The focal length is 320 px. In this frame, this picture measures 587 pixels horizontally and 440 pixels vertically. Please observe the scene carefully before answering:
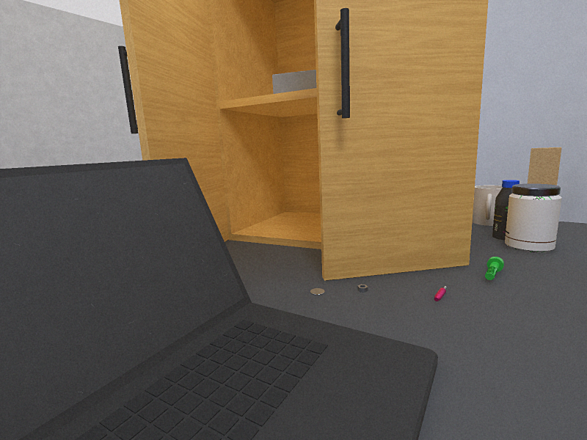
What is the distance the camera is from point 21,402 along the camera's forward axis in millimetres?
231

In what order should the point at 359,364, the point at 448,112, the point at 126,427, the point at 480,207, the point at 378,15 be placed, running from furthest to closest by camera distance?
1. the point at 480,207
2. the point at 448,112
3. the point at 378,15
4. the point at 359,364
5. the point at 126,427

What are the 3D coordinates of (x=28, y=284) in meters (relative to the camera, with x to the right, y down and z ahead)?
(-0.213, 0.052, 0.259)

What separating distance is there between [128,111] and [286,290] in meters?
0.379

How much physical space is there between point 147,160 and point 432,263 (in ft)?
1.492

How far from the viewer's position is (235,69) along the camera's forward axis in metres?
0.759

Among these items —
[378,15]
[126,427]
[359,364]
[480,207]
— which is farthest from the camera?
[480,207]

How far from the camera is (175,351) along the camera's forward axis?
329 mm

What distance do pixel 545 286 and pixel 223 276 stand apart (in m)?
0.452

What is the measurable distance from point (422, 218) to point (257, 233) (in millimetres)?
389

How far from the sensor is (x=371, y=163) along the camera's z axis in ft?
1.584

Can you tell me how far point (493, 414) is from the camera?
25.0 cm

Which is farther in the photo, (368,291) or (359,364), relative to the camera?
(368,291)

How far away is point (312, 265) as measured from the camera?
58.9cm

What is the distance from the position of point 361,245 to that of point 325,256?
0.060 meters

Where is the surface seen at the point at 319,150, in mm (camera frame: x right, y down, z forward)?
(38, -102, 475)

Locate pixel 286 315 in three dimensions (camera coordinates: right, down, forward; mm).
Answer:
(-8, 116, 390)

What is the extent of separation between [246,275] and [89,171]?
296 millimetres

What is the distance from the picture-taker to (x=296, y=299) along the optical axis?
45.7 cm

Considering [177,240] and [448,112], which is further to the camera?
[448,112]

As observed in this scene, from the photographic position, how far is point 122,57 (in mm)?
501

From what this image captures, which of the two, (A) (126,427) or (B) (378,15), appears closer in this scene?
(A) (126,427)

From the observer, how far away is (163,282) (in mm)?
346
